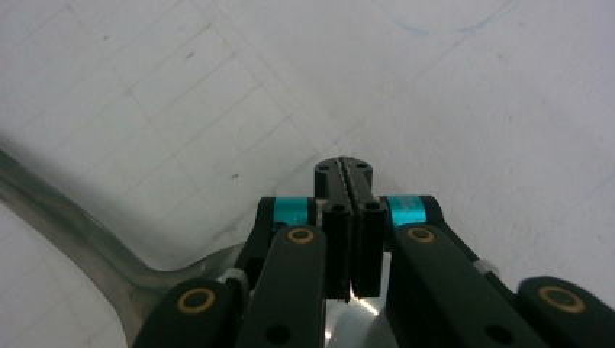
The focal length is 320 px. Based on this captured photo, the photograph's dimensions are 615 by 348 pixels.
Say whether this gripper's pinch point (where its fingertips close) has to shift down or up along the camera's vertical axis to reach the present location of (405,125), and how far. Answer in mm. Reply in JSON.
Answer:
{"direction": "up", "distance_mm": 25}

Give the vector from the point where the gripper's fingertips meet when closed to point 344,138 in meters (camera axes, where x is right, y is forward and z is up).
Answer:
(0.005, 0.009, 0.020)

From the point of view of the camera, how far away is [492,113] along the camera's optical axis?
11.6cm

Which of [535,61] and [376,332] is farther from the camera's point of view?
[535,61]

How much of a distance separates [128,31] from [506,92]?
0.162 meters

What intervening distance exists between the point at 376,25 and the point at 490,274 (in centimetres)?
10.4

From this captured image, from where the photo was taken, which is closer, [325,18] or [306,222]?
[306,222]

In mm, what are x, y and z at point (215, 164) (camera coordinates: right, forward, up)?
(-37, 127, 4)

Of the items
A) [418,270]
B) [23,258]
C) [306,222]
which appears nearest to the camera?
[418,270]

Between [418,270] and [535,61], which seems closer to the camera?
[418,270]

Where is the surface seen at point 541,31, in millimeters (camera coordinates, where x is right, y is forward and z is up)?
(89, 119, 54)

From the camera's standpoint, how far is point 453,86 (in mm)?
120

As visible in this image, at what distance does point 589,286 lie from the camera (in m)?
0.104

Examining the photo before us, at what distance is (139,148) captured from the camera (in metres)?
0.132

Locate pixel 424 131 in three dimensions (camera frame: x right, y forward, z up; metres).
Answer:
(0.044, 0.118, 0.016)

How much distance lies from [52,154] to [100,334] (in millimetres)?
79

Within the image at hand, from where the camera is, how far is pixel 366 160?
11.9cm

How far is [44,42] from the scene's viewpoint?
0.147 metres

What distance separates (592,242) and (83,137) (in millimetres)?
200

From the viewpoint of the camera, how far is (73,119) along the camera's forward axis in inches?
5.45

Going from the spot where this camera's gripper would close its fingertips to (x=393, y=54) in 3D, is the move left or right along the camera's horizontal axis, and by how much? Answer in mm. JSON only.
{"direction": "right", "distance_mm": 25}

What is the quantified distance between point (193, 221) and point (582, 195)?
0.141m

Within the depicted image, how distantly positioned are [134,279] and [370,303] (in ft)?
0.255

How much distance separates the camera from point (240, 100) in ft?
0.426

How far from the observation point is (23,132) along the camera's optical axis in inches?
5.53

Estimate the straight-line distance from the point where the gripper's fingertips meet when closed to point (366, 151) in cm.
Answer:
2.1

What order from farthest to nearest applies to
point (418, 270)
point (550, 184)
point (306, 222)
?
point (550, 184)
point (306, 222)
point (418, 270)
